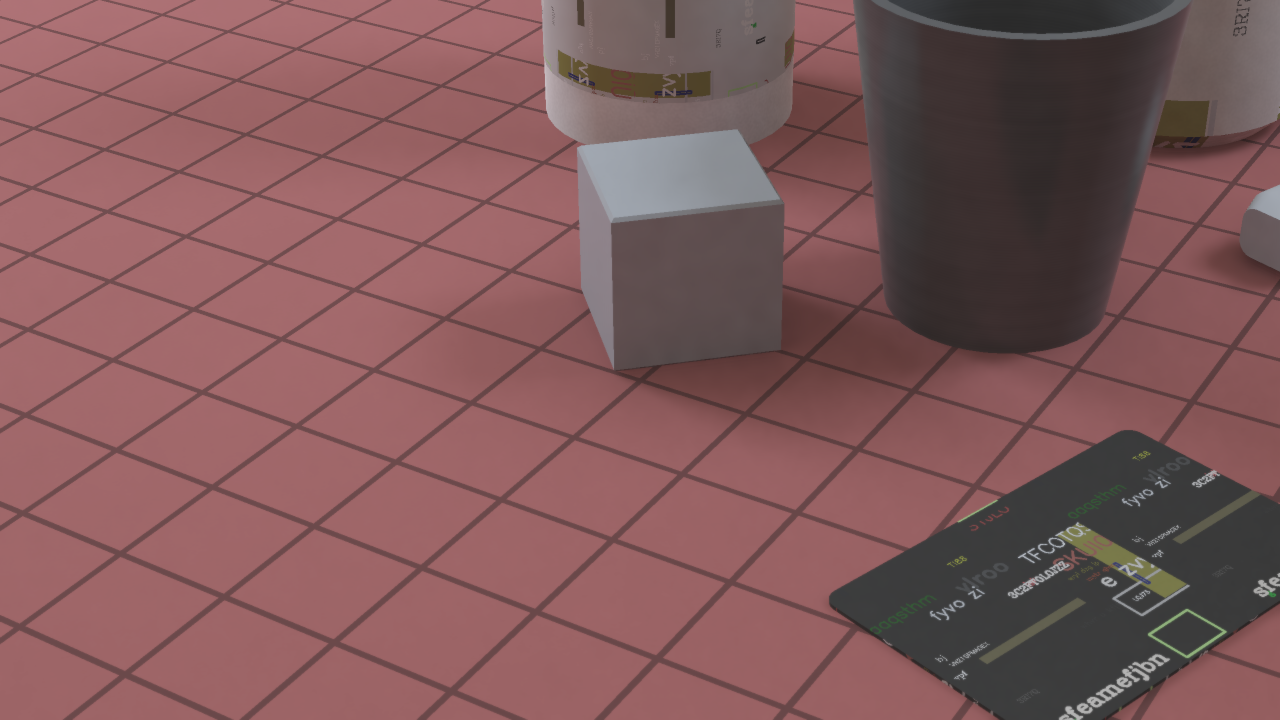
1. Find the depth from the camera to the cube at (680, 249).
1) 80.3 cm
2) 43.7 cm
2
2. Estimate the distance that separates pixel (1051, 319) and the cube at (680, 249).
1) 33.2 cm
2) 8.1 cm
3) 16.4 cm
2
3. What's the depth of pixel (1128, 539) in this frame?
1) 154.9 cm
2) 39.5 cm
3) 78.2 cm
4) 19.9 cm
2
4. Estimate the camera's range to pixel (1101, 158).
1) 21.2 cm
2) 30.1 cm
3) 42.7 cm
3
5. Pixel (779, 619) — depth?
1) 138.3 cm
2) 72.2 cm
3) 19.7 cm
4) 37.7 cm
4
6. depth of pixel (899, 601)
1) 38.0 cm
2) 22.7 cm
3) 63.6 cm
1
